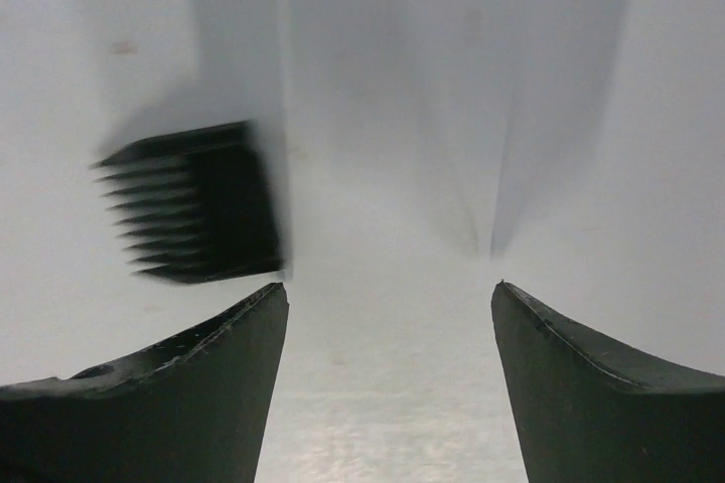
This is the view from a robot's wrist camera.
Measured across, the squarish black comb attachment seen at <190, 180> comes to 51 millimeters.
